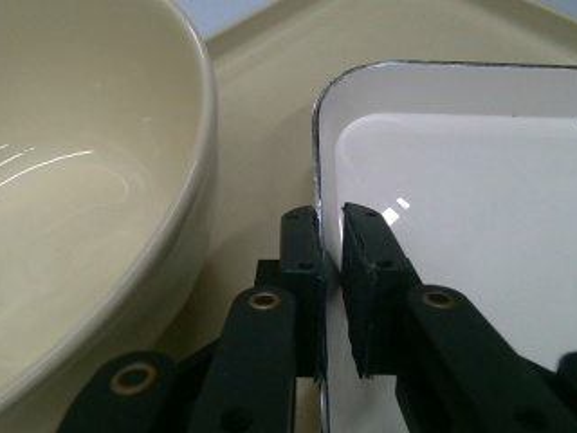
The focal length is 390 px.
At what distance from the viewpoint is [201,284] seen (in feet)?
0.402

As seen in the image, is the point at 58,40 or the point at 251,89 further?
the point at 251,89

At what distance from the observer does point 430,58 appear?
176mm

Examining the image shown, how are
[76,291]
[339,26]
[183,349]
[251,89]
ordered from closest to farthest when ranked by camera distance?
[183,349] → [76,291] → [251,89] → [339,26]

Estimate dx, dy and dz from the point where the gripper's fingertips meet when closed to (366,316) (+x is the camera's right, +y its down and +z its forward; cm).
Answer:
(0.5, 1.2, -3.8)

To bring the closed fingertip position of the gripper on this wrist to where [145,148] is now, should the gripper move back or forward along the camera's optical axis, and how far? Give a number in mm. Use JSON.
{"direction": "forward", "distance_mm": 26}

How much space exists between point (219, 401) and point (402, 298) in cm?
3.8

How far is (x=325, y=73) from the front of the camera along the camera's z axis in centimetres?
17.2

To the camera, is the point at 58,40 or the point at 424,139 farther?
the point at 424,139

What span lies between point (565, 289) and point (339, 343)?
0.202 feet

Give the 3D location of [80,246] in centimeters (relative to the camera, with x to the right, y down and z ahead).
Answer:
(-7.0, 1.0, 13.0)

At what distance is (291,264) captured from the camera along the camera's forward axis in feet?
0.253

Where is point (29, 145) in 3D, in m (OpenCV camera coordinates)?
(-0.095, -0.026, 0.142)

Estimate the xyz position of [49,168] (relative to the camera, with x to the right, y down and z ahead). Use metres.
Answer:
(-0.090, -0.018, 0.147)

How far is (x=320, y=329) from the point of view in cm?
7.8

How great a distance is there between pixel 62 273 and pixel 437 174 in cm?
12.6

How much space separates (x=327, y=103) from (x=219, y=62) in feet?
0.246

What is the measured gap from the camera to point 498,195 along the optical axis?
0.399ft

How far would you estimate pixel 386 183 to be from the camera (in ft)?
0.411

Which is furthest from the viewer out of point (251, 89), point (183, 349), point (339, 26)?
point (339, 26)

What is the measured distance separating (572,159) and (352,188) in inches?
2.99

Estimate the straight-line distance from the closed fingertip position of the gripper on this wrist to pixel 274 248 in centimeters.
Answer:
2.1

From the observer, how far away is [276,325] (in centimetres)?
6.3

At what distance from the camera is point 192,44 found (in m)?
0.092

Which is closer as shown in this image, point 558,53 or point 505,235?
point 505,235

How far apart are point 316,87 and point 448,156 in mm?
65

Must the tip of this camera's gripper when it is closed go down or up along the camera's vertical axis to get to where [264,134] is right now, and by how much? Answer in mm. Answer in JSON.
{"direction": "up", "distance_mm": 40}
